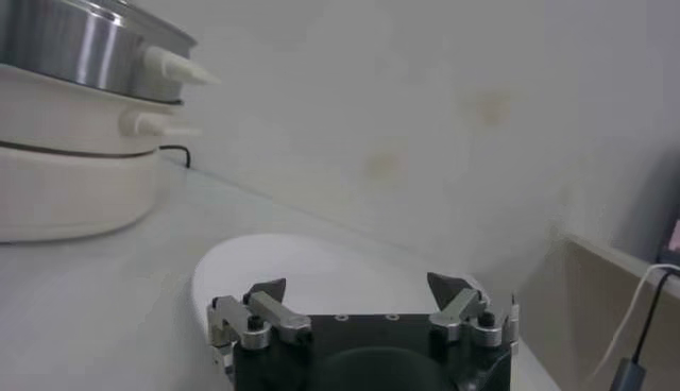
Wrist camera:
(1) the depth at the surface at x=359, y=262 (millimetres)? No need to be exact.
Solution: ~495 mm.
(2) How far away from the viewer does the surface at x=549, y=240 sit (millimetres)? No need to be exact.
Solution: ~705 mm.
(3) What's the depth of the surface at x=162, y=174 in this frame (millimetres)? No need to be exact.
Solution: ~615 mm.
(4) distance camera the surface at x=634, y=126
Report lengths in millimetres. No need to be exact.
Solution: ~660 mm.
(5) distance camera the surface at x=606, y=146
Report lengths in millimetres. No need to be exact.
Solution: ~669 mm.
